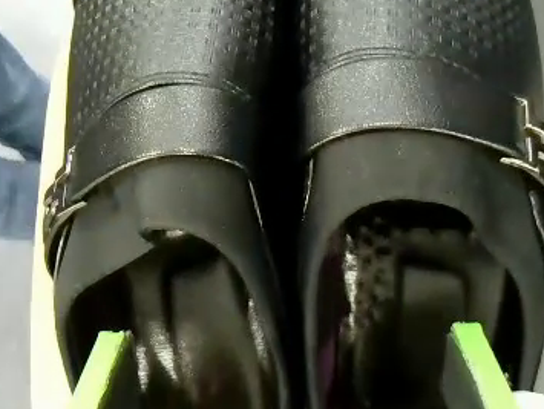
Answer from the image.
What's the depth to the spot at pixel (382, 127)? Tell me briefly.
The spot at pixel (382, 127) lies at roughly 4.7 in from the camera.
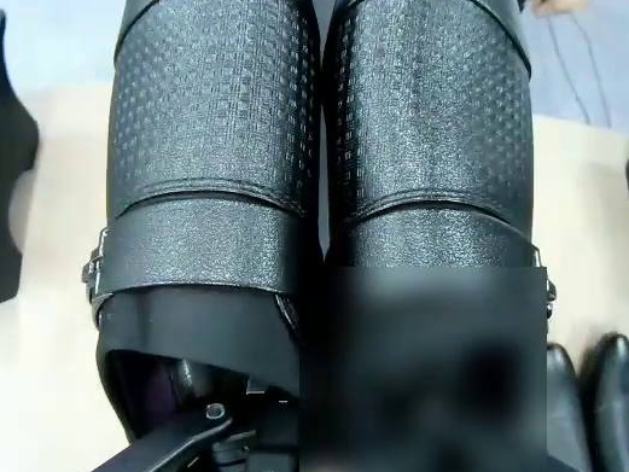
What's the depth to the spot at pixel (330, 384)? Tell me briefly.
The spot at pixel (330, 384) lies at roughly 3.8 in from the camera.
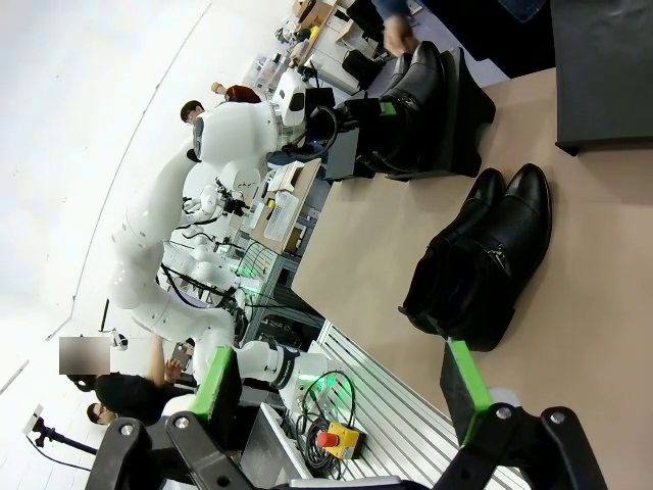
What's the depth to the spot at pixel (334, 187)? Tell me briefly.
The spot at pixel (334, 187) lies at roughly 48.7 in from the camera.
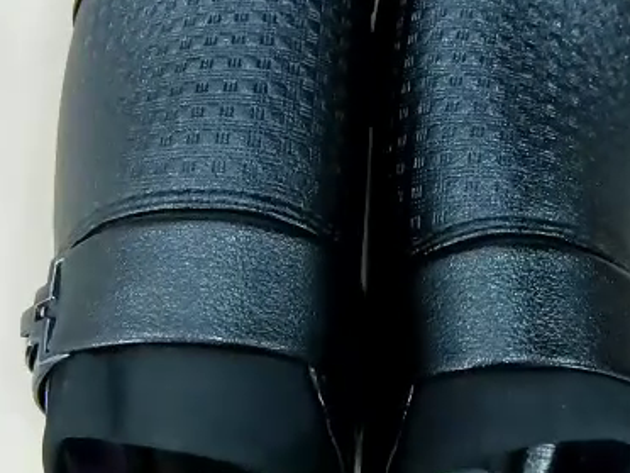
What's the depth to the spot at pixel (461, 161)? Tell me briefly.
The spot at pixel (461, 161) lies at roughly 4.7 in from the camera.
